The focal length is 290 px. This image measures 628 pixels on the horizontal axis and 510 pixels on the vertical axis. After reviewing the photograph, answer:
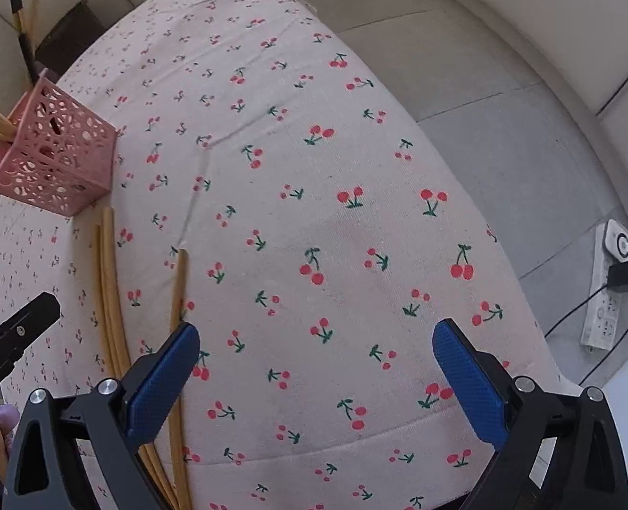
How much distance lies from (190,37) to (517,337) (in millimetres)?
357

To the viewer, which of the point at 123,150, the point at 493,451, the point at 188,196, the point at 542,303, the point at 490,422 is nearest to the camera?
the point at 490,422

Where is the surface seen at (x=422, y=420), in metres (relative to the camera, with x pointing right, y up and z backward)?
(0.053, -0.083, -0.121)

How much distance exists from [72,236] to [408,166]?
0.275 meters

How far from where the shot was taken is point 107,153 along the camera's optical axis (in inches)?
7.45

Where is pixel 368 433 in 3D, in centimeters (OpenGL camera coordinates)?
(2.7, -9.0, -12.5)

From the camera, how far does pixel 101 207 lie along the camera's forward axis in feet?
0.624

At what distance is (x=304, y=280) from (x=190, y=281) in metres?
0.068

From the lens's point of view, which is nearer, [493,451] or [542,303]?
[493,451]

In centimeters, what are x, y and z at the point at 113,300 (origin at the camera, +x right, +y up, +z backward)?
(-13.8, -3.2, -16.5)

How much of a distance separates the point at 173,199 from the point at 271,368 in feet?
0.399

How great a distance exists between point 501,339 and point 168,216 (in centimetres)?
20.6

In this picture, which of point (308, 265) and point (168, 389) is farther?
point (308, 265)

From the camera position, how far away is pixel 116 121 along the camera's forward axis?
20.7 centimetres

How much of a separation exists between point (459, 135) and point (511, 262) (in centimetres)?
22.0

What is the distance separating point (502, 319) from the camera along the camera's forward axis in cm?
12.1

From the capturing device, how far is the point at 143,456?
0.140 metres

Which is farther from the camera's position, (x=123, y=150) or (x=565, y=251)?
(x=565, y=251)

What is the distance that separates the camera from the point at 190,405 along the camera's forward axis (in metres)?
0.146

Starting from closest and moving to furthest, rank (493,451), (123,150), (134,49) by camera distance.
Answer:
1. (493,451)
2. (123,150)
3. (134,49)

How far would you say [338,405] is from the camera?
13.1 cm

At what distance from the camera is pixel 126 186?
0.611ft

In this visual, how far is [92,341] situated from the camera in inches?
6.70
